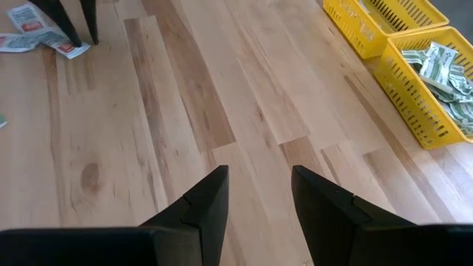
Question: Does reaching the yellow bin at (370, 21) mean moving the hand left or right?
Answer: right

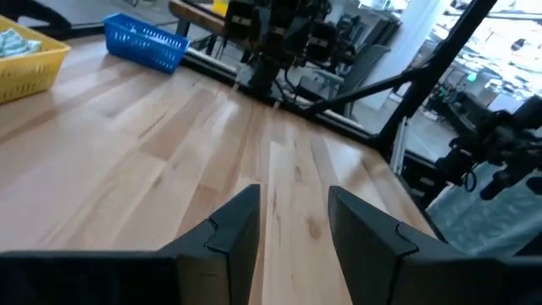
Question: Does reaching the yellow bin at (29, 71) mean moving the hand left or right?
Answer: left

